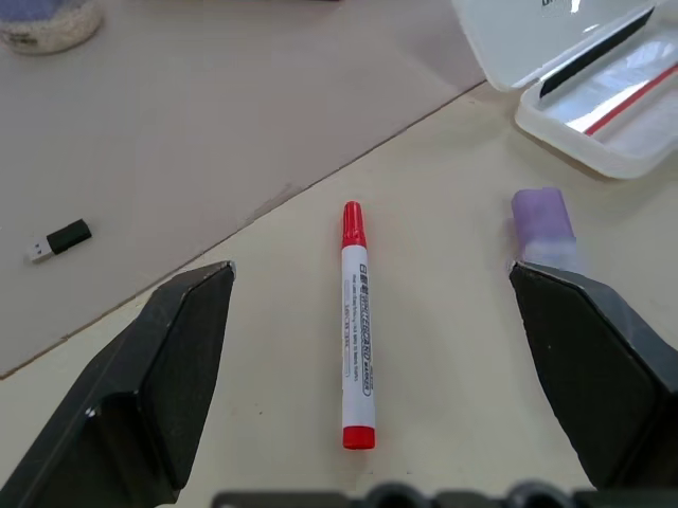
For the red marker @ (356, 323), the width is 1.3 cm.
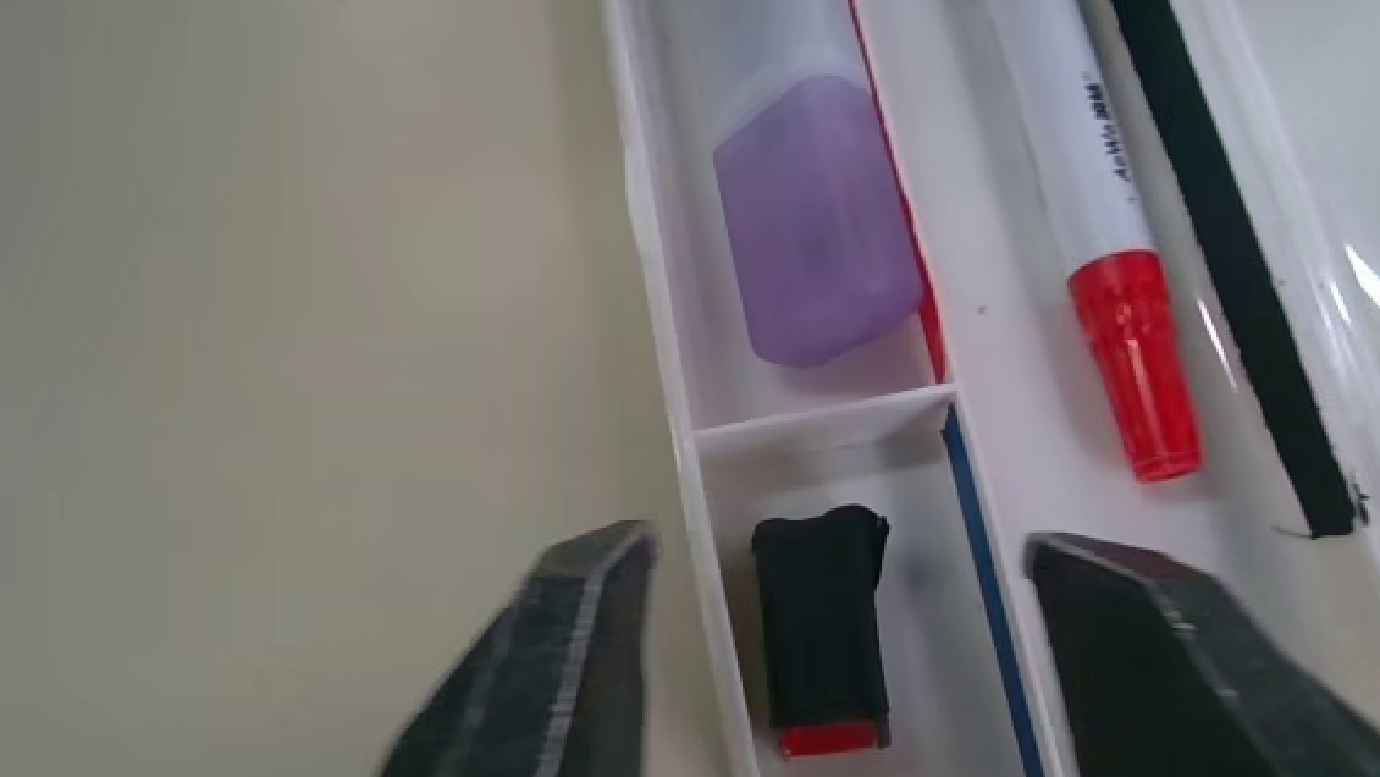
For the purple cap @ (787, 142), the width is 2.4 cm.
